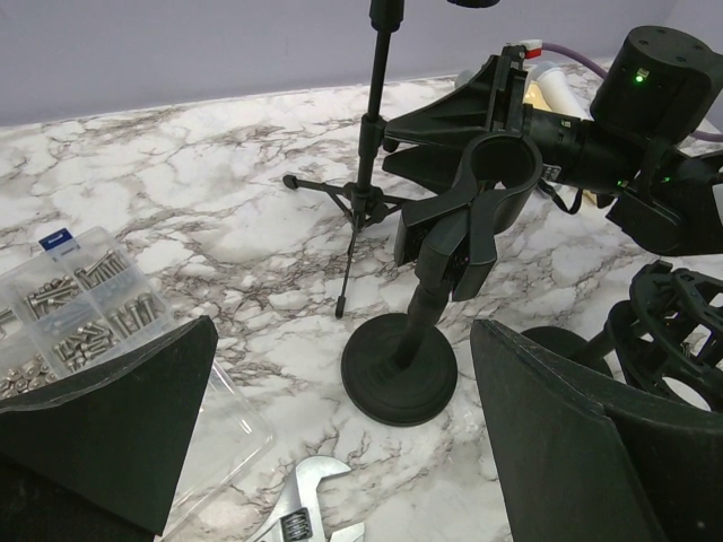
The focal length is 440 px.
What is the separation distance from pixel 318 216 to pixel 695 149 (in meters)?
0.582

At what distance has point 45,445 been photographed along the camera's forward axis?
0.235ft

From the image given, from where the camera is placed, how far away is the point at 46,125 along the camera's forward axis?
1.826ft

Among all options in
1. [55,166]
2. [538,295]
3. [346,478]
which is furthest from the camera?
[55,166]

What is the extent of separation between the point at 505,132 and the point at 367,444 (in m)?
0.273

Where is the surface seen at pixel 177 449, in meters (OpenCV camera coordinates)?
(-0.051, 0.048, 0.121)

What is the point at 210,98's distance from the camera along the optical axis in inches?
24.46

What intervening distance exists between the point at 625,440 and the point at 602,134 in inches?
13.79

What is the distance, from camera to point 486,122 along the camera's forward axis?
0.349 metres

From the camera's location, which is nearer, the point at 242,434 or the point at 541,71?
the point at 242,434

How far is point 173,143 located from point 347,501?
467 millimetres

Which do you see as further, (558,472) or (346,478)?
(346,478)

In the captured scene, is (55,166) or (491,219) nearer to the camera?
(491,219)

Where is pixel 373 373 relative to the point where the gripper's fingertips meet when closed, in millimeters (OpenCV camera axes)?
(14, 69, 252)

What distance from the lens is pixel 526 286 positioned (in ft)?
1.607

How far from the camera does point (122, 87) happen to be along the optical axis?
1.870ft

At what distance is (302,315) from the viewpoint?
444 mm

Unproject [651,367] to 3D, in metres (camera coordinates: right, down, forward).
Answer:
(0.150, 0.048, 0.229)

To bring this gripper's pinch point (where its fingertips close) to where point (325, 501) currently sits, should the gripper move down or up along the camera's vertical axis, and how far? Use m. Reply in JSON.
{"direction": "down", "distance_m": 0.163}

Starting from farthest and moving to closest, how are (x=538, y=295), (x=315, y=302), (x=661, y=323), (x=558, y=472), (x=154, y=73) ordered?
1. (x=154, y=73)
2. (x=538, y=295)
3. (x=315, y=302)
4. (x=661, y=323)
5. (x=558, y=472)

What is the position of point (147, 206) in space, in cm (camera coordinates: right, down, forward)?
(-24.7, -8.0, 50.0)

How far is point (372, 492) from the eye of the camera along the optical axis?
1.183 ft

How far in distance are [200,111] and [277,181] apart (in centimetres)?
17.1

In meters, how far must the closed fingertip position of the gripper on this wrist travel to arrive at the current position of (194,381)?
0.050

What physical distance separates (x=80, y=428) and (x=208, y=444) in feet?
1.049

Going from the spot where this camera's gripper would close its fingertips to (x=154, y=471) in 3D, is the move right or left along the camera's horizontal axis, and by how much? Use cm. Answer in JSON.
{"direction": "left", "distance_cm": 4.5}

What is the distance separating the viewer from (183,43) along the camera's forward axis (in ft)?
1.808
